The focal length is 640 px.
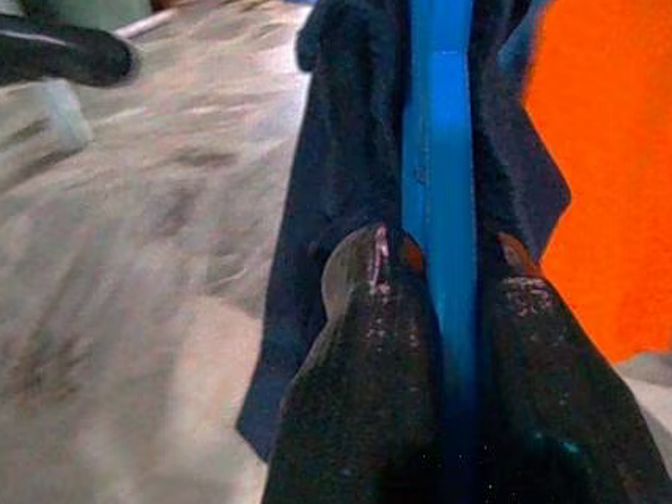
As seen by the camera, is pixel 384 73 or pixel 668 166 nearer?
pixel 384 73

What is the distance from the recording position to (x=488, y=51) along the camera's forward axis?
4.04 inches

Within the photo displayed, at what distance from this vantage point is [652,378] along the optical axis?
0.949 metres

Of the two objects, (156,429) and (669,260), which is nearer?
(669,260)

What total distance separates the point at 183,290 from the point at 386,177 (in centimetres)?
119.8

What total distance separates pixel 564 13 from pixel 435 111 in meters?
0.487

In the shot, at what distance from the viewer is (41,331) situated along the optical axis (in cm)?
123.2

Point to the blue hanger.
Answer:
(443, 52)

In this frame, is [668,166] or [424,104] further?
[668,166]

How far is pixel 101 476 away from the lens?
3.204 feet

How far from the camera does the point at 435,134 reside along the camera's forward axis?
8.5 cm

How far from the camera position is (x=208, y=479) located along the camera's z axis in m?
0.947

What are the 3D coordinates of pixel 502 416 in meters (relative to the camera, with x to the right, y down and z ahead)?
(0.017, 0.017, 0.063)

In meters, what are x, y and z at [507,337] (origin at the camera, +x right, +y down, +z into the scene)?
(0.019, 0.009, 0.068)

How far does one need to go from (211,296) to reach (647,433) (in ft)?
3.982

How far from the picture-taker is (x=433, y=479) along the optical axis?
0.061m

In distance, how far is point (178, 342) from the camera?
3.816 feet

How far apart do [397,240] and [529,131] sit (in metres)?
0.054
